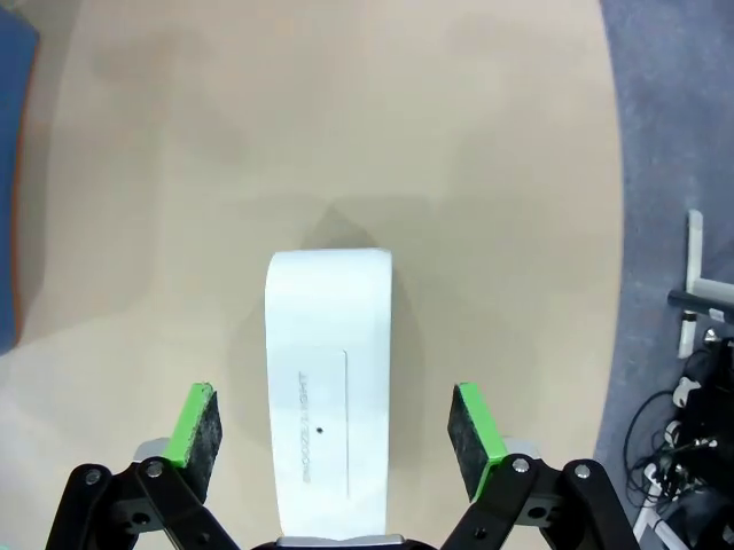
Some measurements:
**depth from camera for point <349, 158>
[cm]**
Close to 21 centimeters.

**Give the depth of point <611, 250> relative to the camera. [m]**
About 0.22 meters from the camera.

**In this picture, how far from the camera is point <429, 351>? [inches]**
Roughly 9 inches from the viewpoint.

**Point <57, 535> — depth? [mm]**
Around 63 millimeters.

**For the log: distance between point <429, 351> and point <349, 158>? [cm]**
They're about 11 centimeters apart.

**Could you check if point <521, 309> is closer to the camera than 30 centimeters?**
yes

